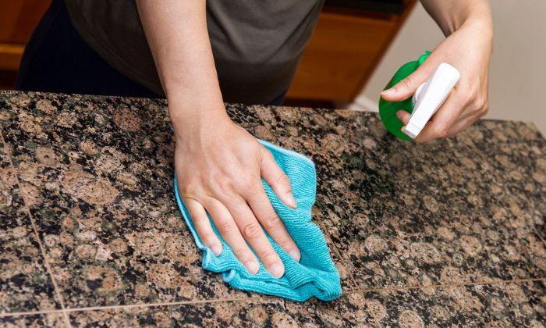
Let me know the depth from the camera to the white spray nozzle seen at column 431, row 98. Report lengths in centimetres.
approx. 117.4 cm
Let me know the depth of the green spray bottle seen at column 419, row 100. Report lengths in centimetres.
approx. 118.7 cm
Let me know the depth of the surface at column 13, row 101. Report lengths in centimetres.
approx. 114.1 cm
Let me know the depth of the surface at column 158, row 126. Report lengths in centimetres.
approx. 121.0 cm
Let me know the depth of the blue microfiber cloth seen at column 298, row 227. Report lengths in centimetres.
approx. 110.4 cm
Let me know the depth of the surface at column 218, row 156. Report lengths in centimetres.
approx. 112.2 cm
